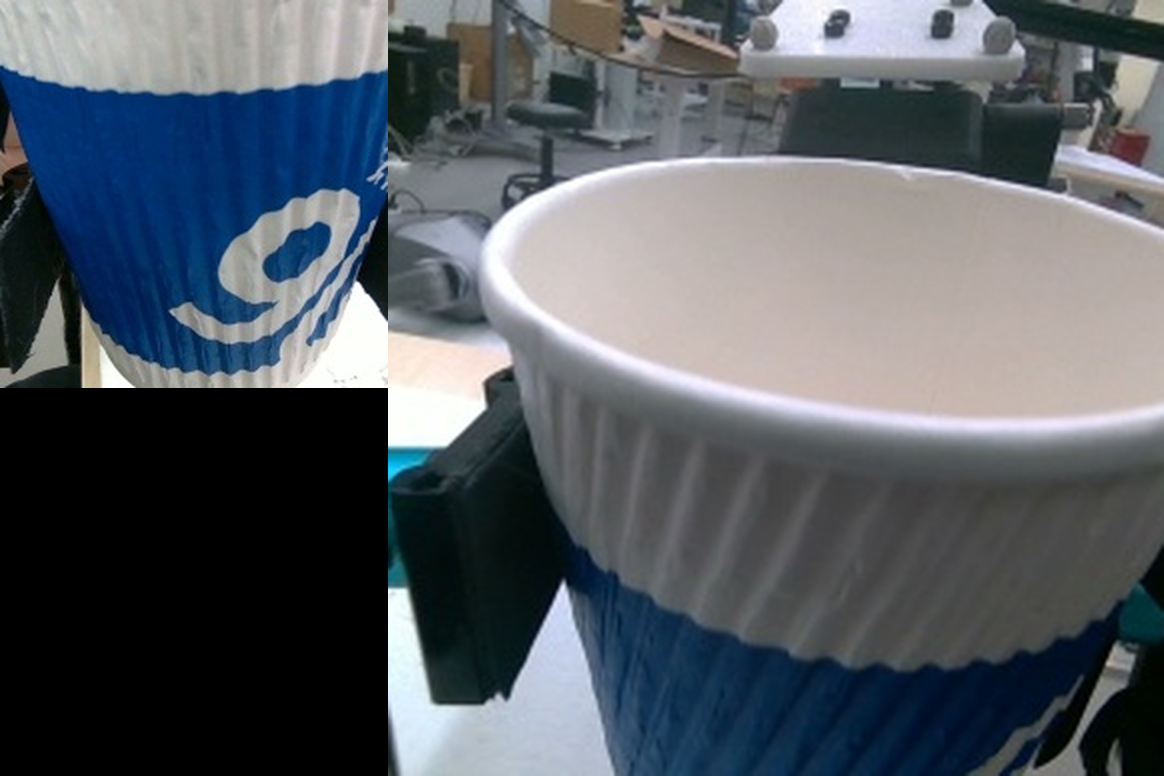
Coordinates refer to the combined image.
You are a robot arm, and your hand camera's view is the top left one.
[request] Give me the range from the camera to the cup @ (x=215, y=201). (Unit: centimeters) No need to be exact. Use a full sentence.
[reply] The camera sees the cup @ (x=215, y=201) at a depth of 7 cm.
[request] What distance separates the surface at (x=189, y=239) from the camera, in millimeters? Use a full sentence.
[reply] Relative to the camera, the surface at (x=189, y=239) sits at a depth of 68 mm.
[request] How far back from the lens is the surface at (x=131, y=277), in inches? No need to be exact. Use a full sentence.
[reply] The depth of the surface at (x=131, y=277) is 3 in.
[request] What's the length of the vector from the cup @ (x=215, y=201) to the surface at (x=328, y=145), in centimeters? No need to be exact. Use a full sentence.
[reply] The cup @ (x=215, y=201) and the surface at (x=328, y=145) are 2 cm apart.
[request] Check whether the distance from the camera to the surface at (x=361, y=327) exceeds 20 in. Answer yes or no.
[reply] no
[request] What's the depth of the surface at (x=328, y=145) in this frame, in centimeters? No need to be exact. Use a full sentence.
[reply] In camera coordinates, the surface at (x=328, y=145) has a depth of 7 cm.
